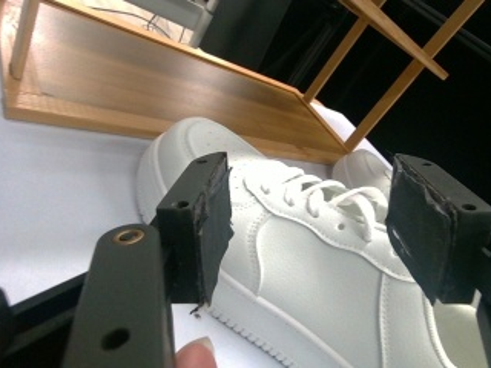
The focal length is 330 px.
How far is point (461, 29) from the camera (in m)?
1.235
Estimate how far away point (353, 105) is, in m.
1.579
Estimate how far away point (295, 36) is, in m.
1.924
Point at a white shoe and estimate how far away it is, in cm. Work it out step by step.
Position in the image: (318, 295)
Opposite edges: (262, 346), (331, 181)
Size in pixels = √((331 - 262)² + (346 - 181)²) = 179 px
Actual size ≈ 10.8 cm
Depth = focal length · actual size / size in pixels = 330 · 10.8 / 179 = 19.9 cm
